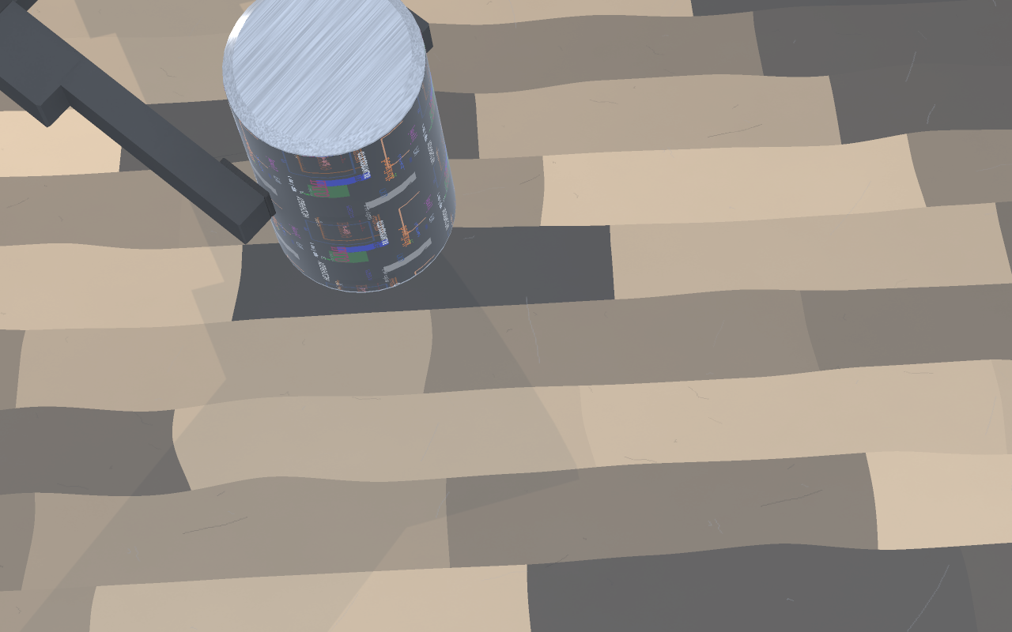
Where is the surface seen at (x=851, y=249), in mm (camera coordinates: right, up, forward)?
(145, 28, 1215)

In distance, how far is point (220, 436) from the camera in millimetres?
1144

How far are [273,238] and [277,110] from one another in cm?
31.0

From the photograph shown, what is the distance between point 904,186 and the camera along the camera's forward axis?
48.97 inches

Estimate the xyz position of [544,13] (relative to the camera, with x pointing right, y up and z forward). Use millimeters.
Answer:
(18, 140, 1339)

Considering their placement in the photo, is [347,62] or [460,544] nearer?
[347,62]

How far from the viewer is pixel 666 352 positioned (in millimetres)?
1173

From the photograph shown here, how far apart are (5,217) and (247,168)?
10.6 centimetres

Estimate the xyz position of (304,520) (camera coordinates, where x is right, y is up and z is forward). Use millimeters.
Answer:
(-77, -79, 1110)

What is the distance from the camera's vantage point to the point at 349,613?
3.529ft

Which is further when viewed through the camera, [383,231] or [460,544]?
[460,544]

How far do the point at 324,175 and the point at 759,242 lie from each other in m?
0.331

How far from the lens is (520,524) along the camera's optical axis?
110.6cm

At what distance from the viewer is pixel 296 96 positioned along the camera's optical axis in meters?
0.924

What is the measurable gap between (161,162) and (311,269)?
7.2 cm

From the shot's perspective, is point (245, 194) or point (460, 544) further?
point (460, 544)

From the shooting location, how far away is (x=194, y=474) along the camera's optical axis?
1130mm

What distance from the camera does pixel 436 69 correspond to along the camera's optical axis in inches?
51.59

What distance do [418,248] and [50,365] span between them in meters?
0.232

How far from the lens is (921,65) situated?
1.304 meters

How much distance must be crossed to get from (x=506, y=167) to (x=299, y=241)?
0.276m
